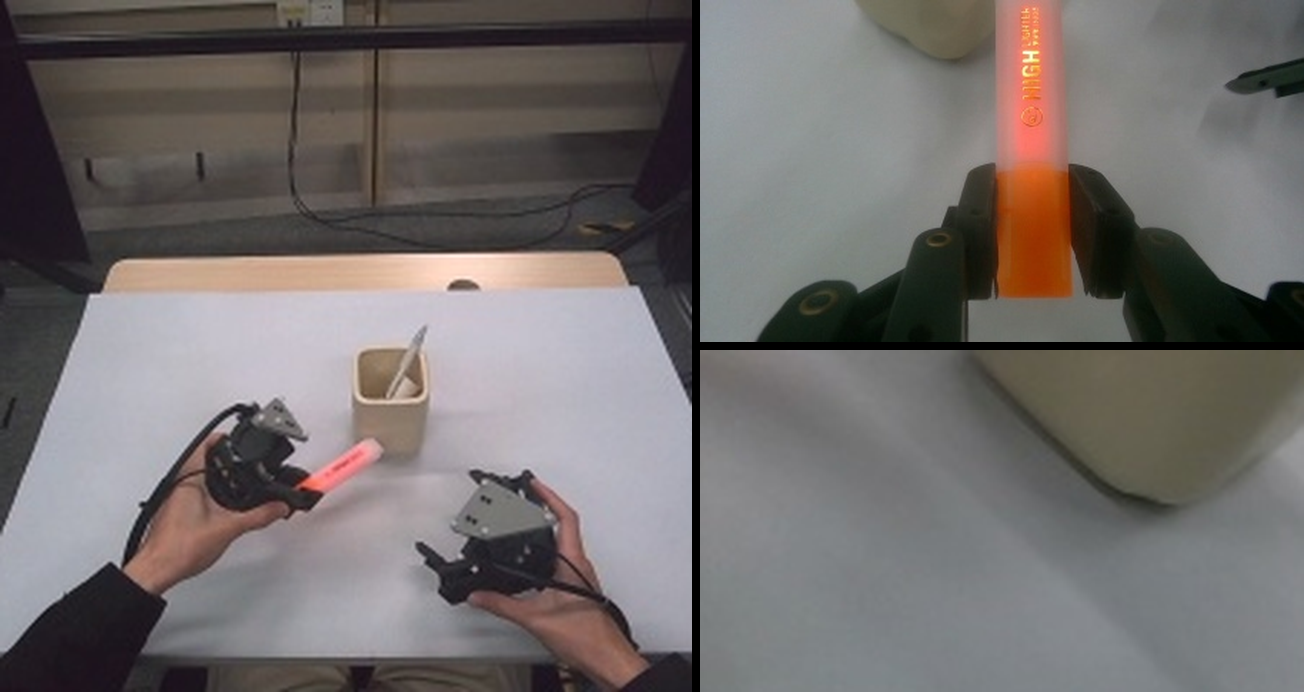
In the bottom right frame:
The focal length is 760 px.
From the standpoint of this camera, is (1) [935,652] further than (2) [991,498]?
No

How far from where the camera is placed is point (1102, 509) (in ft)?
0.631

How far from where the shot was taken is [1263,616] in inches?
7.43

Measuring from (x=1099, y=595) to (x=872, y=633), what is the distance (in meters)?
0.055

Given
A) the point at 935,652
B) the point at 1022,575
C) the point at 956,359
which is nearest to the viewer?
the point at 935,652

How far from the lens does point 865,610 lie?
0.478 feet

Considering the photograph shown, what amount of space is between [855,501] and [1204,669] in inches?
3.33

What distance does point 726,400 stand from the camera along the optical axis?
0.552ft

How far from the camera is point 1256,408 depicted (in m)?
0.172

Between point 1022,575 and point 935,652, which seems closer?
point 935,652

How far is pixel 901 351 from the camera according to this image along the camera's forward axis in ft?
0.667

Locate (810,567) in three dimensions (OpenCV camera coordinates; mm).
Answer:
(-38, 9, 147)

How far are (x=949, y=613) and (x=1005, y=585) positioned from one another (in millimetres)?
16

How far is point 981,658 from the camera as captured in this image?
0.148 m

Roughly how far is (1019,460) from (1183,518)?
46 mm

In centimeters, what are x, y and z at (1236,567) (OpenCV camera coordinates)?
(5.8, 1.2, 19.7)

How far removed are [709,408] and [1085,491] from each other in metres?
0.092

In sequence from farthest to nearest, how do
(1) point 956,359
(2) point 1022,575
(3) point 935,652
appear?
(1) point 956,359 > (2) point 1022,575 > (3) point 935,652

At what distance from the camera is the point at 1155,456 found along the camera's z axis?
0.586 ft

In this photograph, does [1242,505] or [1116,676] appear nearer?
[1116,676]

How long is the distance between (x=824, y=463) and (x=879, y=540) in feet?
0.076

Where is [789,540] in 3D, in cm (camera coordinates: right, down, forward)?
(-4.3, 0.4, 15.0)

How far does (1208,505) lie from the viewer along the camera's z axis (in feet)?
0.688
